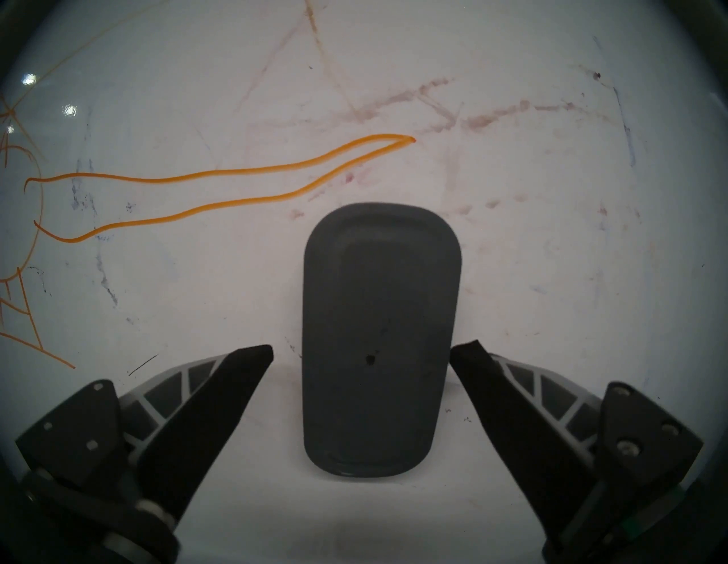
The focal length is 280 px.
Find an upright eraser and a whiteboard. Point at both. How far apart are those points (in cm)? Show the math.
Upright eraser: at (380, 339), depth ≈ 10.3 cm
Whiteboard: at (551, 315), depth ≈ 13.1 cm
Offset across the image ≈ 9.0 cm
Depth offset = 13.1 - 10.3 = 2.8 cm
Total distance = sqrt(offset across the image^2 + depth offset^2) = sqrt(9.0^2 + 2.8^2) = 9.4 cm
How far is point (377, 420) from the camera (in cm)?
11.3
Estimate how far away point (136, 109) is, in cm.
10.3
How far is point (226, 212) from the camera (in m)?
0.115
